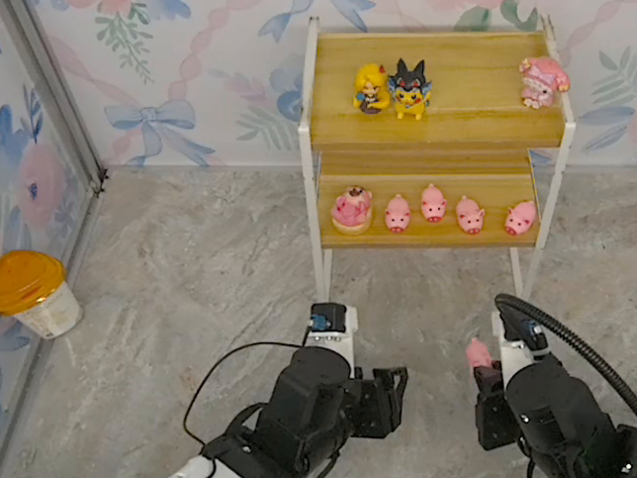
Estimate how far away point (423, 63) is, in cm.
78.4
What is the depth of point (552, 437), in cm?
63.8
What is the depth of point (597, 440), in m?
0.638
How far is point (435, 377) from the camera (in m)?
0.996
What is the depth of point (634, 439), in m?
0.643
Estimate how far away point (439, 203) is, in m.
0.944
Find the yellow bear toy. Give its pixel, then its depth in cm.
(373, 89), 80.2 cm
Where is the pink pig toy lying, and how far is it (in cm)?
(470, 218), 93.0 cm
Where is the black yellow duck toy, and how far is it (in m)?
(410, 89), 0.779 m
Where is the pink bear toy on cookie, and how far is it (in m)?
(352, 210), 0.927 m
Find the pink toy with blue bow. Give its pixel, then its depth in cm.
(543, 78), 78.8 cm
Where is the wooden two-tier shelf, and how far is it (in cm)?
(448, 140), 80.3 cm
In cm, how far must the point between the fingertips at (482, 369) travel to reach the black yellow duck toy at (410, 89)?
32.5
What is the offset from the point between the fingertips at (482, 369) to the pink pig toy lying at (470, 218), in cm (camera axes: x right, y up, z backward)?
-0.6, 17.7, -8.2
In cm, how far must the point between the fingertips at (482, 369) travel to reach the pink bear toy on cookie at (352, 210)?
25.5
